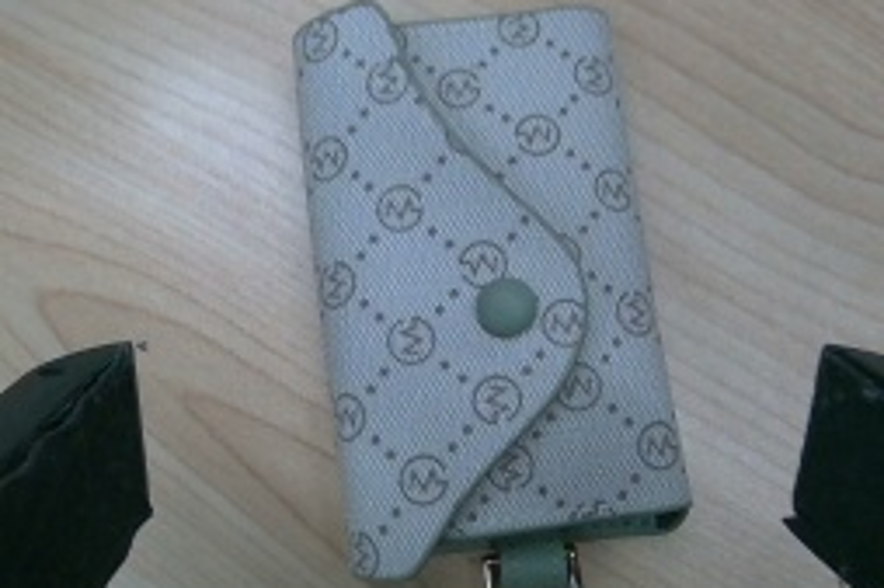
Compared to 2 in, is the grey monogram-patterned fabric pouch @ [509, 440] wider? Reply YES or NO.
YES.
How long is the grey monogram-patterned fabric pouch @ [509, 440] from one end to the other? Round it.
Approx. 4 in.
